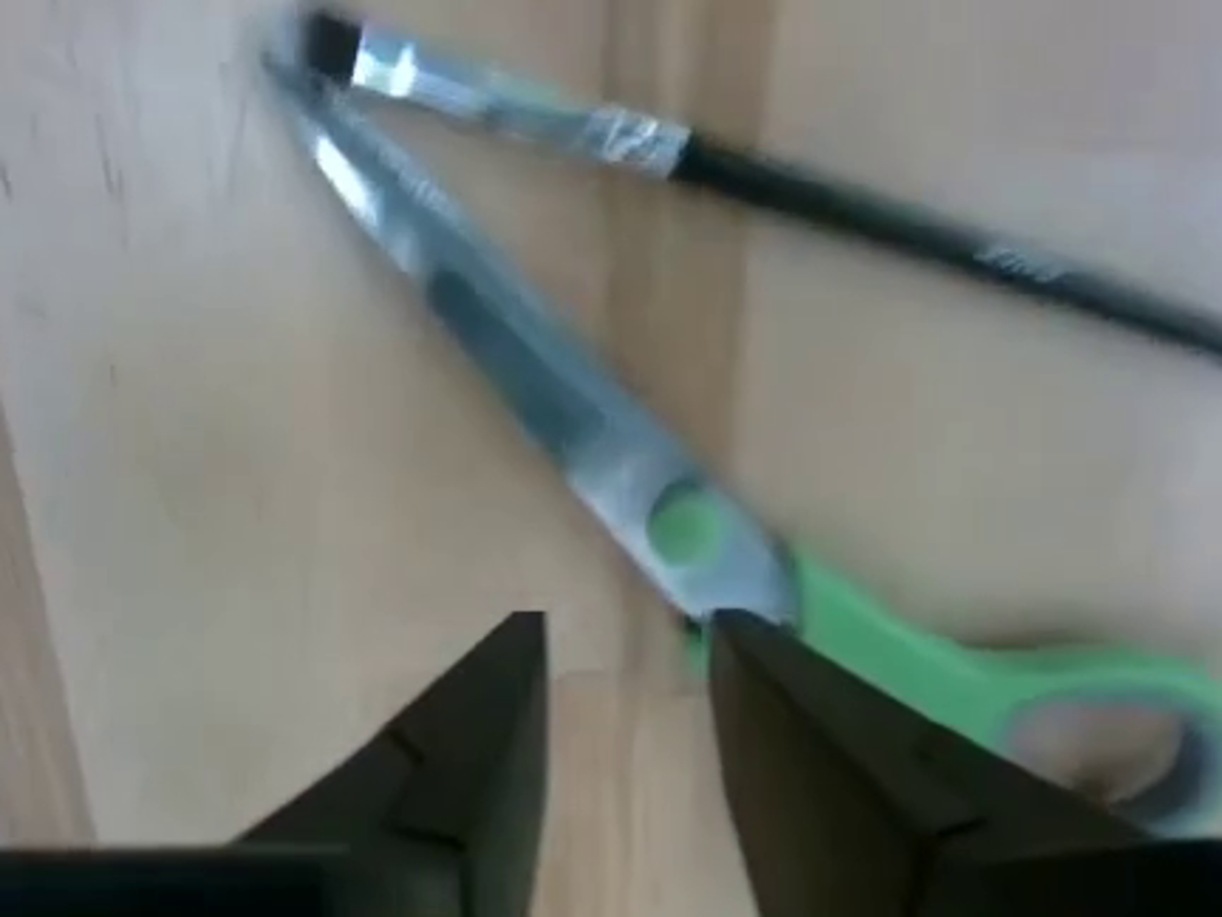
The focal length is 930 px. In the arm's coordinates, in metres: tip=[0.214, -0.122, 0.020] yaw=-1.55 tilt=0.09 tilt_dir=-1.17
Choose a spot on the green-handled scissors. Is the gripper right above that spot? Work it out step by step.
Green-handled scissors: pixel (688, 533)
Going straight down, the gripper lands at: (615, 557)
Offset right in the image ~ 0.010 m
Offset up in the image ~ 0.006 m
Image right, in the arm's axes = (cos(yaw), sin(yaw)) = (cos(-1.55), sin(-1.55)) = (0.021, -1.000)
Image up, in the arm's axes = (-sin(yaw), cos(yaw)) = (1.000, 0.021)
Move = offset right * image right + offset up * image up = 0.010 * (0.021, -1.000) + 0.006 * (1.000, 0.021) = (0.006, -0.010) m
New position = tip + move = (0.214, -0.122) + (0.006, -0.010) = (0.220, -0.132) m
Length of the move = sqrt(0.006**2 + (-0.010)**2) = 0.012 m
Lined up (within 0.02 m)? 0.012 < 0.02, so yes
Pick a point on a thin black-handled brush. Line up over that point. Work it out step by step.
Thin black-handled brush: pixel (380, 60)
Going straight down, the gripper lands at: (615, 557)
Offset right in the image ~ -0.031 m
Offset up in the image ~ 0.069 m
Image right, in the arm's axes = (cos(yaw), sin(yaw)) = (cos(-1.55), sin(-1.55)) = (0.021, -1.000)
Image up, in the arm's axes = (-sin(yaw), cos(yaw)) = (1.000, 0.021)
Move = offset right * image right + offset up * image up = -0.031 * (0.021, -1.000) + 0.069 * (1.000, 0.021) = (0.068, 0.032) m
New position = tip + move = (0.214, -0.122) + (0.068, 0.032) = (0.282, -0.090) m
Length of the move = sqrt(0.068**2 + 0.032**2) = 0.075 m
Already lined up (within 0.02 m)? 0.075 >= 0.02, so no
